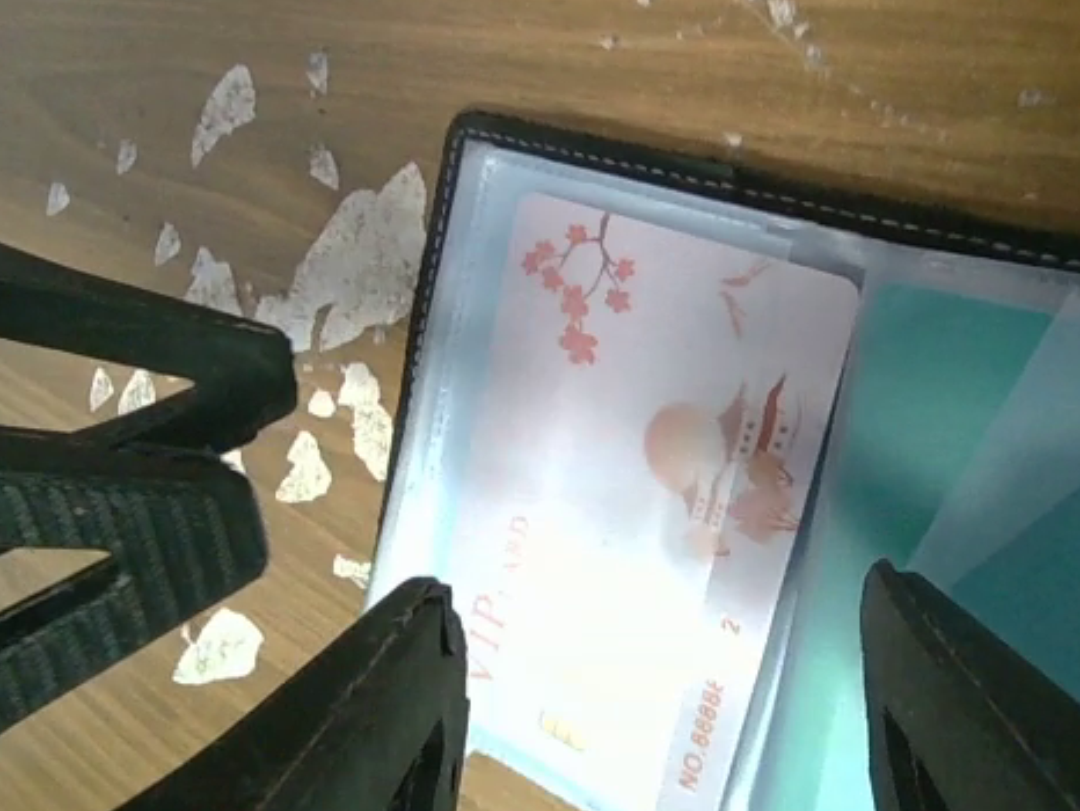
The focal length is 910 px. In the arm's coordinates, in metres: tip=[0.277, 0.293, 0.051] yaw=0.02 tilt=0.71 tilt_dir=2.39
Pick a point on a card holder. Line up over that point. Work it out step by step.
Card holder: at (1034, 399)
Going straight down, the gripper lands at: (778, 565)
Error right in the image ≈ 0.033 m
Error up in the image ≈ 0.023 m
Image right, in the arm's axes = (cos(yaw), sin(yaw)) = (cos(0.02), sin(0.02)) = (1.000, 0.020)
Image up, in the arm's axes = (-sin(yaw), cos(yaw)) = (-0.020, 1.000)
Move = error right · image right + error up · image up = 0.033 · (1.000, 0.020) + 0.023 · (-0.020, 1.000) = (0.033, 0.024) m
New position = tip + move = (0.277, 0.293) + (0.033, 0.024) = (0.310, 0.317) m
Length of the move = √(0.033² + 0.024²) = 0.041 m
Lined up already (within 0.02 m)? 0.041 ≥ 0.02, so no
